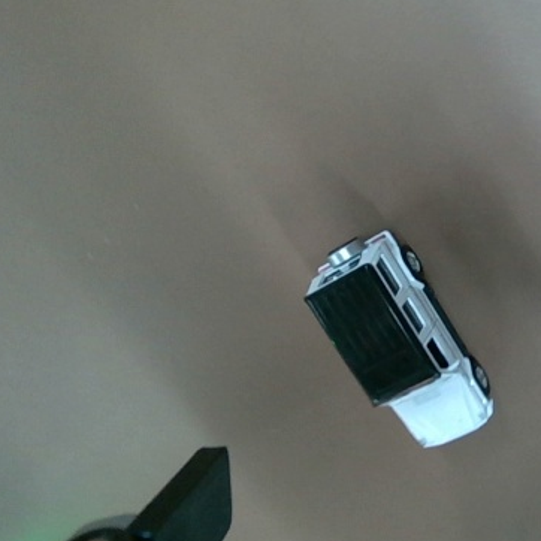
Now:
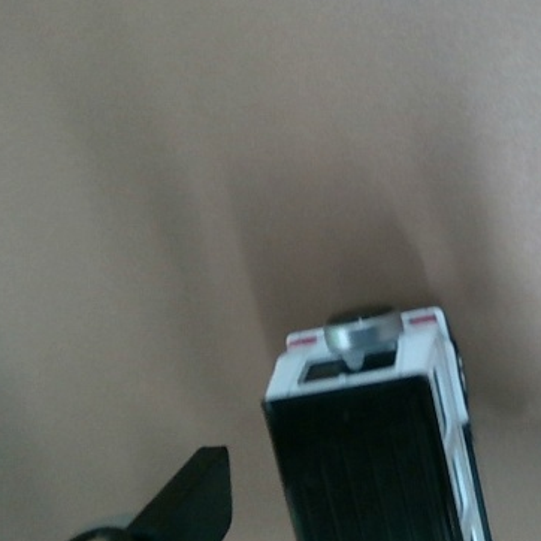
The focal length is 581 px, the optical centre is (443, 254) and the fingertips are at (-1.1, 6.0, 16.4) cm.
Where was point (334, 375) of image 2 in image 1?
[334, 276]
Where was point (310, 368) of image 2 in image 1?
[324, 278]
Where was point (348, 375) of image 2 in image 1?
[340, 274]
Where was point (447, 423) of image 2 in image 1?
[398, 285]
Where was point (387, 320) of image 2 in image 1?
[353, 244]
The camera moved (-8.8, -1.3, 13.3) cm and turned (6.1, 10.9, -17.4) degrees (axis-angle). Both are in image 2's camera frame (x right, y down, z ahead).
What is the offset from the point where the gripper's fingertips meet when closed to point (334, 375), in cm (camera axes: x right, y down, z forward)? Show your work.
Same point in image 1: (334, 276)
Lens distortion: small
Corrected for the turn = (334, 276) rotated by (-6.1, -10.9, 17.4) degrees = (203, 287)
Disparity in x = 203 - 334 = -131 px
Pixels from centre = 203 - 443 = -240 px
Depth = (focal length · move right - pixels from centre · move ahead) / disparity = (581 · (-8.8) - (-240) · 13.3) / (-131) = (-5112.8 - (-3192)) / (-131) = -1920.8 / (-131) = 14.7 cm
Right of the camera = (x - centre x) · depth / focal length = (334 - 443) · 14.7 / 581 = -2.8 cm
Down from the camera = (y - centre y) · depth / focal length = (375 - 254) · 14.7 / 581 = 3.1 cm
From the fingertips = (right, down, depth) - fingertips = (-2.8, 3.1, 14.7) - (-1.1, 6.0, 16.4) = (-1.7, -2.9, -1.7) cm
Would closing now pinch that exact spot? no
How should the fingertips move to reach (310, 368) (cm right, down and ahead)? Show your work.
Same point in image 1: (324, 278)
Lens distortion: small
Corrected for the turn = (324, 278) rotated by (-6.1, -10.9, 17.4) degrees = (191, 286)
Disparity in x = 191 - 310 = -119 px
Pixels from centre = 191 - 443 = -252 px
Depth = (focal length · move right - pixels from centre · move ahead) / disparity = (581 · (-8.8) - (-252) · 13.3) / (-119) = (-5112.8 - (-3351.6)) / (-119) = -1761.2 / (-119) = 14.8 cm
Right of the camera = (x - centre x) · depth / focal length = (310 - 443) · 14.8 / 581 = -3.4 cm
Down from the camera = (y - centre y) · depth / focal length = (368 - 254) · 14.8 / 581 = 2.9 cm
From the fingertips = (right, down, depth) - fingertips = (-3.4, 2.9, 14.8) - (-1.1, 6.0, 16.4) = (-2.3, -3.1, -1.6) cm
Would closing now pinch that exact spot? no
